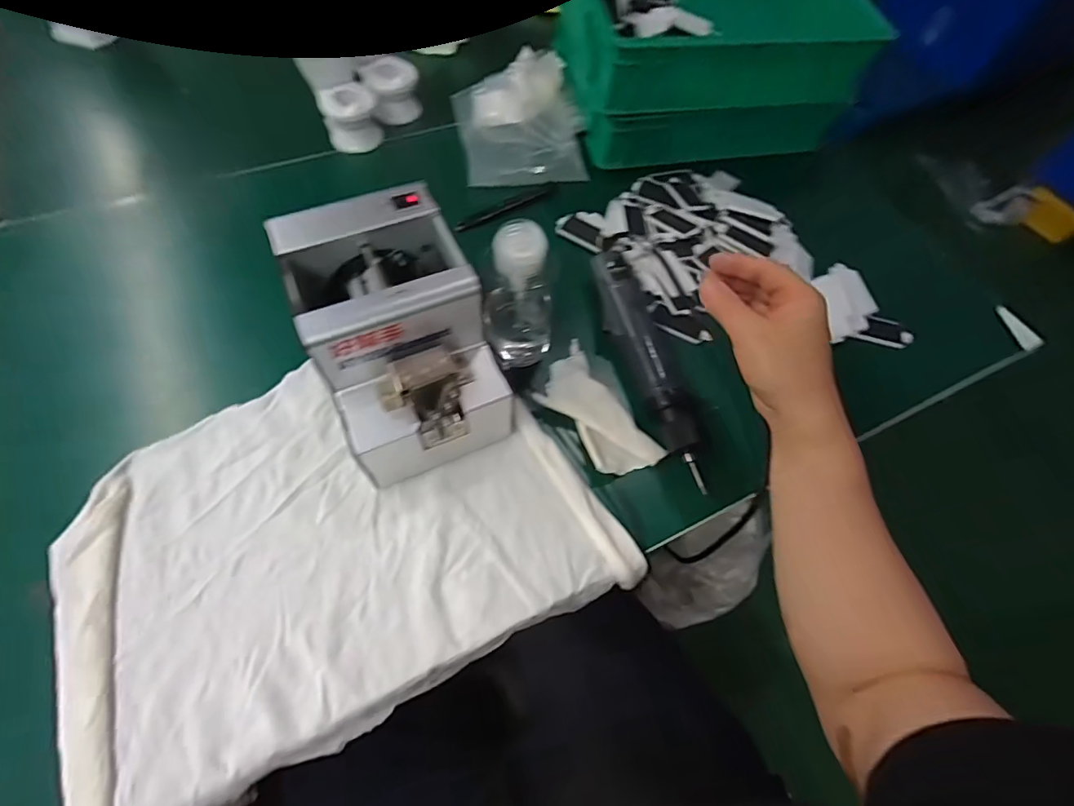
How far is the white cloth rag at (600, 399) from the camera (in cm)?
44.2
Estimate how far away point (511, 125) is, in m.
0.60
